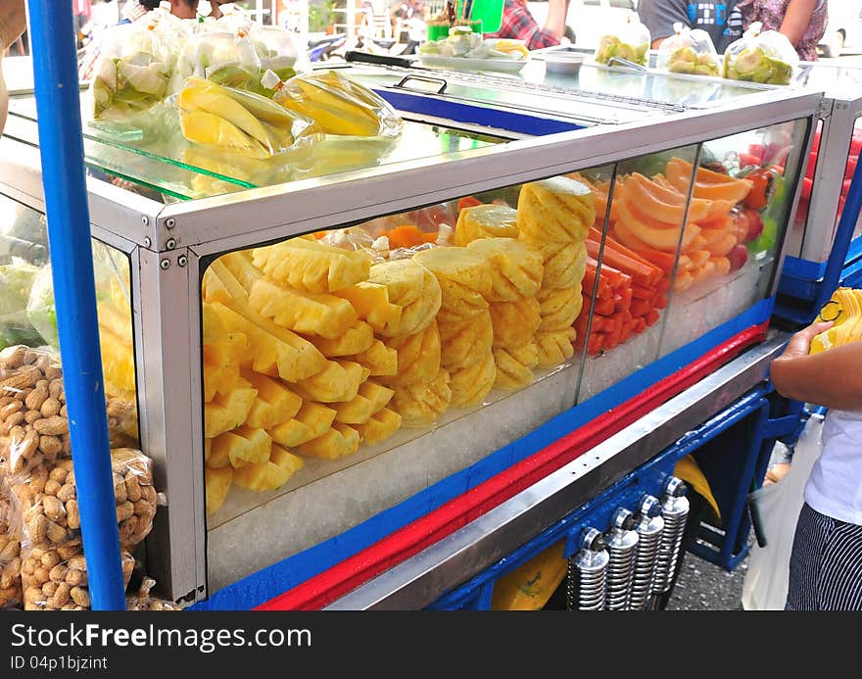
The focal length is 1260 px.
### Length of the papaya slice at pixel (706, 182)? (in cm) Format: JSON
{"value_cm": 16.9}

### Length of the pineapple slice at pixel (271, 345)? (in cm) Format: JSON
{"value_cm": 16.5}

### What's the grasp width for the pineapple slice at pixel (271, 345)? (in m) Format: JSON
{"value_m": 0.066}

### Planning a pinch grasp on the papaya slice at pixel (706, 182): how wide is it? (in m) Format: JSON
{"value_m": 0.056}

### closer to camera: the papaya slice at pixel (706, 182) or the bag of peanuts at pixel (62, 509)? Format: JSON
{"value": "bag of peanuts"}

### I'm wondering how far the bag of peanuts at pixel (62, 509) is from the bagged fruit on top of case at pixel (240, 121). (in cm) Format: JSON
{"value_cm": 56.9}

